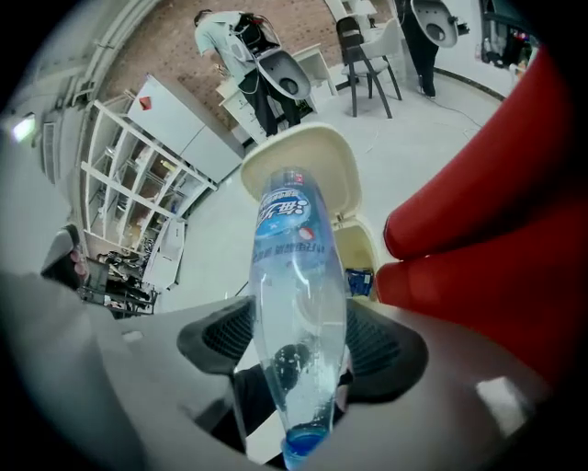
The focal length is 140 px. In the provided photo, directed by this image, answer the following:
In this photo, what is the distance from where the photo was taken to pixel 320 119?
1308mm

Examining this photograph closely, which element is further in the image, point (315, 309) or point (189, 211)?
point (189, 211)

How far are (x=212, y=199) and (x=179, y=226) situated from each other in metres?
0.700

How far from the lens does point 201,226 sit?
1598 mm

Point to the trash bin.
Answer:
(364, 246)

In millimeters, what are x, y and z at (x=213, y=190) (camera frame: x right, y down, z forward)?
(-1241, -582, 1838)

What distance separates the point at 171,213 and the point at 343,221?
2.542 m

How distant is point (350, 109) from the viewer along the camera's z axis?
115.6 centimetres

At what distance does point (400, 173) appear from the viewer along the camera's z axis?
69.1 cm

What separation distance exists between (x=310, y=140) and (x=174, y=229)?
234.1 centimetres

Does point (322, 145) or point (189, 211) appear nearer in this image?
point (322, 145)

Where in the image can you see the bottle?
[297, 276]

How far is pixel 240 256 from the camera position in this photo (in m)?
1.071

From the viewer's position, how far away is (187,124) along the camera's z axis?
3.416 feet

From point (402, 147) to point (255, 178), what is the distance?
3.498 feet

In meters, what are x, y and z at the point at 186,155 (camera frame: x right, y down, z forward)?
(-1.344, -0.907, 1.289)

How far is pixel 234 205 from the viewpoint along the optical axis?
1389mm

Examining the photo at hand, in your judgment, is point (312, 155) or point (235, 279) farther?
point (235, 279)

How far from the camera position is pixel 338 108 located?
4.125ft

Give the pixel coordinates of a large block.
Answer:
(486, 229)
